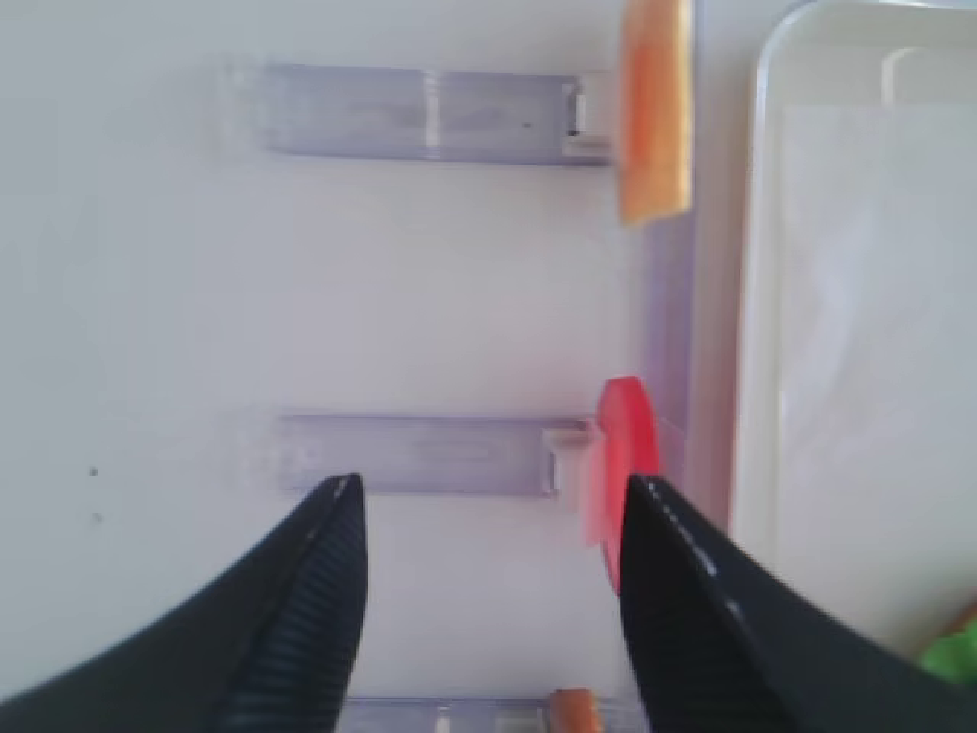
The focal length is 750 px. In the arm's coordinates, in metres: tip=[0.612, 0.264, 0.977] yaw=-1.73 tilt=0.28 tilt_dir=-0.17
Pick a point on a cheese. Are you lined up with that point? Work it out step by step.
Cheese: pixel (654, 107)
Going straight down, the gripper lands at: (485, 358)
Error right in the image ≈ 0.052 m
Error up in the image ≈ 0.087 m
Image right, in the arm's axes = (cos(yaw), sin(yaw)) = (cos(-1.73), sin(-1.73)) = (-0.159, -0.987)
Image up, in the arm's axes = (-sin(yaw), cos(yaw)) = (0.987, -0.159)
Move = error right * image right + error up * image up = 0.052 * (-0.159, -0.987) + 0.087 * (0.987, -0.159) = (0.078, -0.065) m
Goal = tip + move = (0.612, 0.264) + (0.078, -0.065) = (0.690, 0.199) m
Length of the move = sqrt(0.078^2 + (-0.065)^2) = 0.102 m
Lined up (within 0.02 m)? 0.102 >= 0.02, so no
